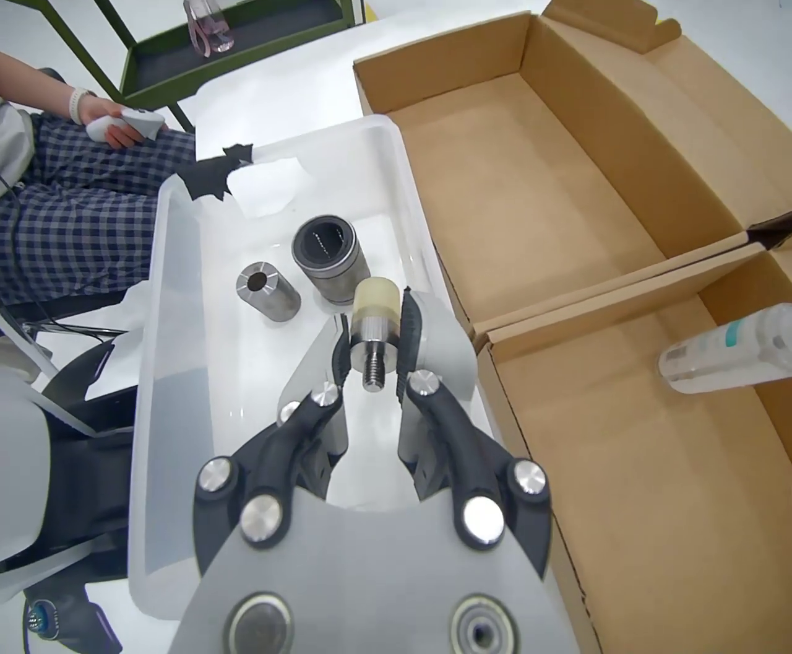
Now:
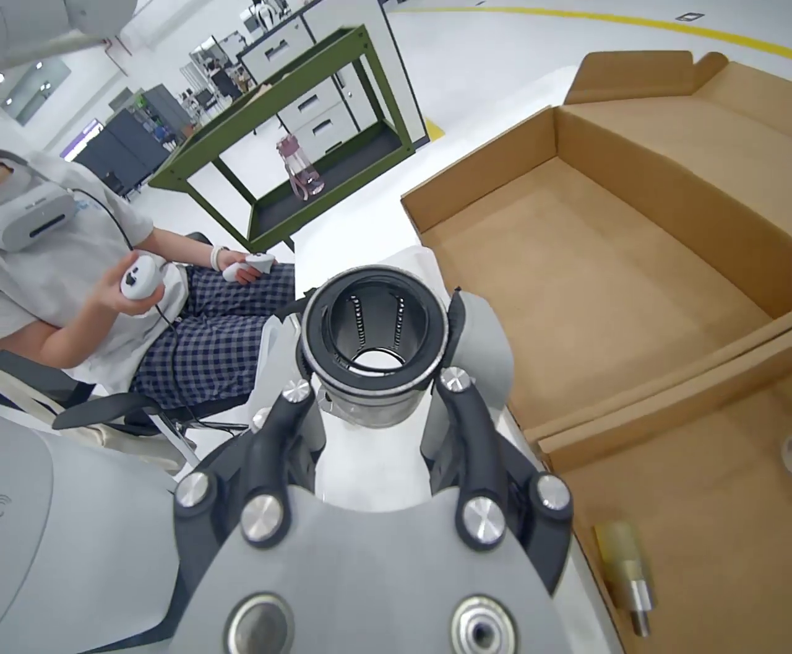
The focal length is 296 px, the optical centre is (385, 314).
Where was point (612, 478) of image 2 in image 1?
[524, 371]
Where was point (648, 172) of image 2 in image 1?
[604, 108]
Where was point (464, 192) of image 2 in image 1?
[422, 82]
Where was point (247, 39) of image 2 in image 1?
out of view
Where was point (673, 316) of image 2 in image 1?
[591, 245]
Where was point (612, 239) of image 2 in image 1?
[554, 168]
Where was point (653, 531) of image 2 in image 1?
[551, 413]
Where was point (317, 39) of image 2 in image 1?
out of view
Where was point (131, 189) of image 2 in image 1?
out of view
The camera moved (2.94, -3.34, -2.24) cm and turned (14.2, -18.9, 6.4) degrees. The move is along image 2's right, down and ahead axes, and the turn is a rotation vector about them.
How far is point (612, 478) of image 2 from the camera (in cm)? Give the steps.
Match in image 1: (524, 371)
Lens distortion: too large to triangulate
Depth: about 19.1 cm
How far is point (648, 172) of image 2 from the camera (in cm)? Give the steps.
Match in image 1: (604, 108)
Lens distortion: too large to triangulate
Depth: about 24.5 cm
